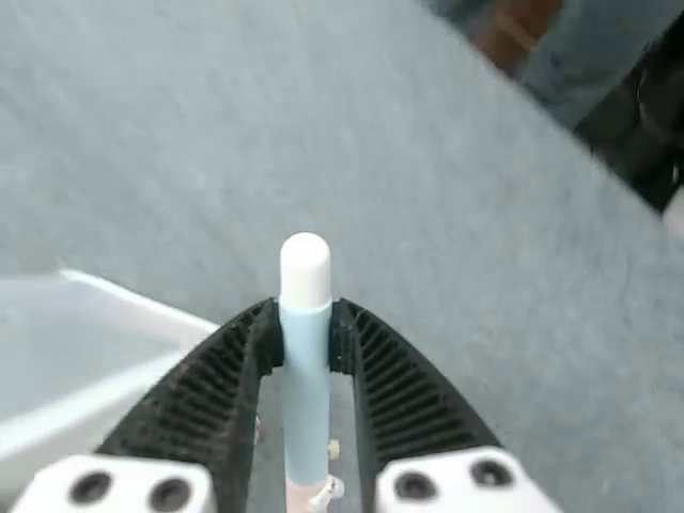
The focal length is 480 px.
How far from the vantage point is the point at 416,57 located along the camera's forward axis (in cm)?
39.1

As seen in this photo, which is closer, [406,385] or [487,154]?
[406,385]

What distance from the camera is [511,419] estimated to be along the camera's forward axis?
326mm

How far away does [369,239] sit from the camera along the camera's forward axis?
1.124ft

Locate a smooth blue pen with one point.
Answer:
(306,261)

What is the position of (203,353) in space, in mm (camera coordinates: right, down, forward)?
(-30, 23, 110)

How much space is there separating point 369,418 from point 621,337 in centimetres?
33.4

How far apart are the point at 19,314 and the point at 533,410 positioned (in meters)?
0.331

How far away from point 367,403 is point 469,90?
1.147ft

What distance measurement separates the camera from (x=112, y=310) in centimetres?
29.9

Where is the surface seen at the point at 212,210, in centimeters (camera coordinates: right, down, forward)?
(-8.4, -2.8, 32.7)

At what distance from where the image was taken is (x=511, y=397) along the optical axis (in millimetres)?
330

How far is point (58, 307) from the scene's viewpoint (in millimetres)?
294

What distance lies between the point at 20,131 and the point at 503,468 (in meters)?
0.353

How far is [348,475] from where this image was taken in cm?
29.7

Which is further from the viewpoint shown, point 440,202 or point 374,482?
point 440,202

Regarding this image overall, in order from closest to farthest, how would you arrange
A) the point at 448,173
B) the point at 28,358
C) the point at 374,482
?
the point at 374,482, the point at 28,358, the point at 448,173

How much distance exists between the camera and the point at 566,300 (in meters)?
0.358
